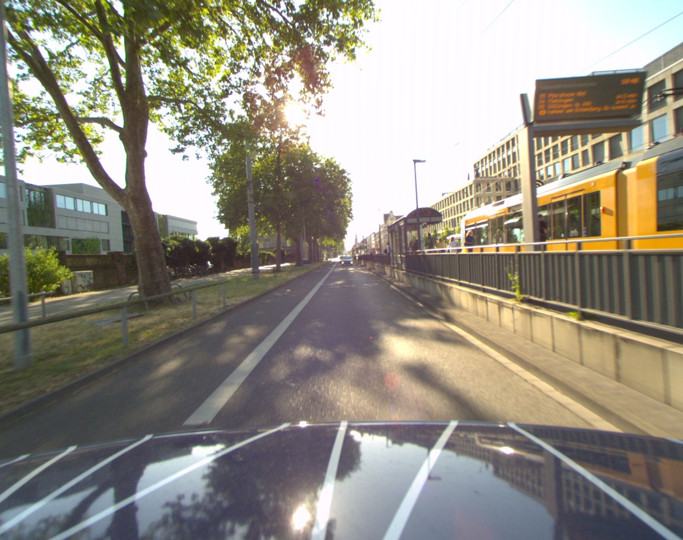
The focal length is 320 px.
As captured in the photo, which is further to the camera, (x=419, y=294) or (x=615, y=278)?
(x=419, y=294)

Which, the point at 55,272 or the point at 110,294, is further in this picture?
the point at 110,294

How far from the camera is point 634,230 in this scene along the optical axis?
825cm

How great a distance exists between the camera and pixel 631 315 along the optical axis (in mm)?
3136

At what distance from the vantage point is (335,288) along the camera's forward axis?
15935 mm

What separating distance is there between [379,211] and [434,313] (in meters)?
19.5

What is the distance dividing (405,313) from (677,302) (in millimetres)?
6504

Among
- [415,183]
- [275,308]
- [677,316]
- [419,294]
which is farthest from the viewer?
[415,183]

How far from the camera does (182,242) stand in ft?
100

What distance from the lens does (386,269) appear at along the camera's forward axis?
21.2 meters

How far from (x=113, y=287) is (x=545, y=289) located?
24576 mm

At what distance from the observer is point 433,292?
1002 centimetres

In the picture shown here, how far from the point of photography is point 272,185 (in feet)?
90.0

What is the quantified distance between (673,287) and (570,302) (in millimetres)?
1365

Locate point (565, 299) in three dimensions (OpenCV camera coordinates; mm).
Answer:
(2881, 375, 4170)

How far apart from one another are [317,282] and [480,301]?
45.5ft

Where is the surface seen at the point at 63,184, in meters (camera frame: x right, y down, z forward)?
(-59.07, -18.15, 69.12)

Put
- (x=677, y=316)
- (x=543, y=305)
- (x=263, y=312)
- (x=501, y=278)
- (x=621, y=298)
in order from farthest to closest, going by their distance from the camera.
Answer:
(x=263, y=312) → (x=501, y=278) → (x=543, y=305) → (x=621, y=298) → (x=677, y=316)

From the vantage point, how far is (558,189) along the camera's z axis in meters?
11.1

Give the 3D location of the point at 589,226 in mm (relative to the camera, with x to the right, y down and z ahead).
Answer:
(7567, -1331, 9786)

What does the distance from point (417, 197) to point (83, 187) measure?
81876 mm

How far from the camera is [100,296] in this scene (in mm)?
16640

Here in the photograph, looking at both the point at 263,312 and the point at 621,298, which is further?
the point at 263,312
